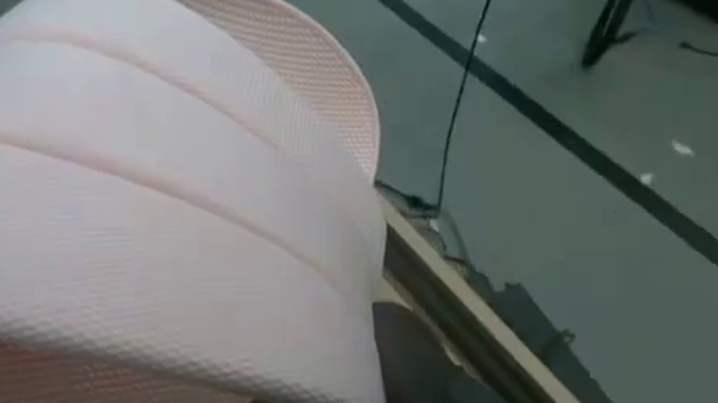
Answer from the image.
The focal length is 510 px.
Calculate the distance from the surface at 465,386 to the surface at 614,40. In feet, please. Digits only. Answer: 7
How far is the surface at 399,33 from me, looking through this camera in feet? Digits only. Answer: 6
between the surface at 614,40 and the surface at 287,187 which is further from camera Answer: surface at 614,40
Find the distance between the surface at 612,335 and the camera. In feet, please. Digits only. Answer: 4
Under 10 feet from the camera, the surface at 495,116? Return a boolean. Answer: true
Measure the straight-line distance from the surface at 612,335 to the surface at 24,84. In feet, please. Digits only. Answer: 5
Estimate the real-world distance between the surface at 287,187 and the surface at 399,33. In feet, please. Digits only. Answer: 6
